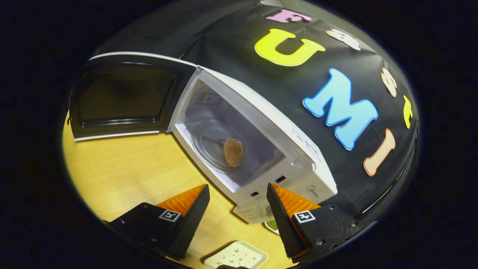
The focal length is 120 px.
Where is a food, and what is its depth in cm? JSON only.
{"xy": [234, 151], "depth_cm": 35.2}
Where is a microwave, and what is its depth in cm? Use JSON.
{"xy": [143, 92], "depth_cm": 18.1}
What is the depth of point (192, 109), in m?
0.35
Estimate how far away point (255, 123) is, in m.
0.20
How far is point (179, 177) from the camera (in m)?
0.26
